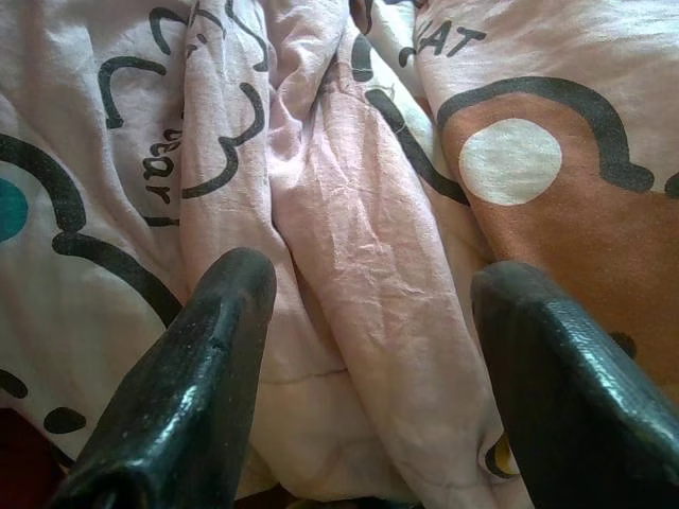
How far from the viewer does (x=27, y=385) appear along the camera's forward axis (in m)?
0.207

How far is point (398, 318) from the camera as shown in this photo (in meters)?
0.176

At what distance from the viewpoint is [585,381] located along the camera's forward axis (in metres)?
0.060

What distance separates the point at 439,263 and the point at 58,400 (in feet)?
0.644

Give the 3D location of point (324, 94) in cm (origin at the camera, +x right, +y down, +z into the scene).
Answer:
(-0.8, -8.2, 21.9)

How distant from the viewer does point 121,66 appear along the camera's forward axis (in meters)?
0.184

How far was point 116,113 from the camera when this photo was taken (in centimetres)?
18.0

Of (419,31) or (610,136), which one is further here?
(419,31)

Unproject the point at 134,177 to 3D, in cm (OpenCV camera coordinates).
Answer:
(-8.7, -3.3, 18.0)

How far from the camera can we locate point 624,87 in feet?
0.565

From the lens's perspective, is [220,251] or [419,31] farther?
[419,31]

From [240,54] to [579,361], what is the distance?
19.0 centimetres

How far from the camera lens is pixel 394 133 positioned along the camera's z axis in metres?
0.206

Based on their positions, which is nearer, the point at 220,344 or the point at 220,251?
the point at 220,344

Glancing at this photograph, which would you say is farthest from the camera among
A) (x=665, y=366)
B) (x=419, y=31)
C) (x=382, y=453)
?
(x=419, y=31)

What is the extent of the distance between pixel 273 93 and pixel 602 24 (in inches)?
5.92

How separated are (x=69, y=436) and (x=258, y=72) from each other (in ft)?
0.691

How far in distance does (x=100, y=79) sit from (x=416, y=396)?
0.611 feet

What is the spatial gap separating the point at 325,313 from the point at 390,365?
0.114 feet

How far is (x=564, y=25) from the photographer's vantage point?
193mm

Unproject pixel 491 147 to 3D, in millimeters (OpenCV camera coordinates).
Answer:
(68, -47, 188)

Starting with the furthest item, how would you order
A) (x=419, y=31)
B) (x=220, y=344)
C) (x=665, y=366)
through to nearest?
(x=419, y=31) > (x=665, y=366) > (x=220, y=344)

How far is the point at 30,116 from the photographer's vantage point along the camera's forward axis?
0.165 metres
